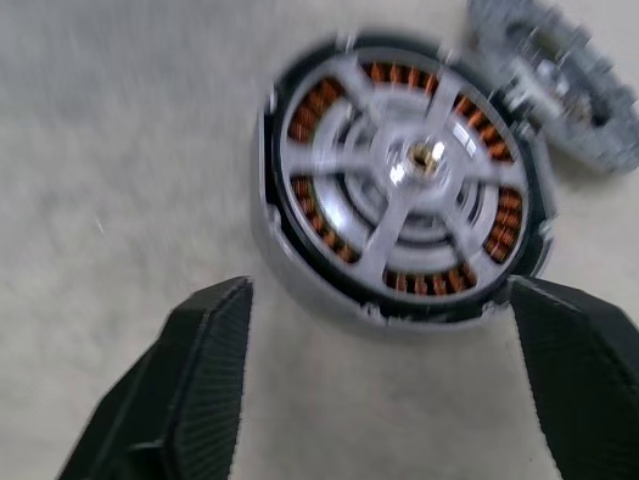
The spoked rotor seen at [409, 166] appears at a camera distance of 13.8 centimetres.
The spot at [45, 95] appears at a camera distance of 13.1 centimetres.
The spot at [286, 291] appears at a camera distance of 13.5 centimetres.
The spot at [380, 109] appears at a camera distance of 14.2 centimetres.
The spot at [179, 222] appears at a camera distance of 13.3 centimetres.
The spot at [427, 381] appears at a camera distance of 13.7 centimetres.
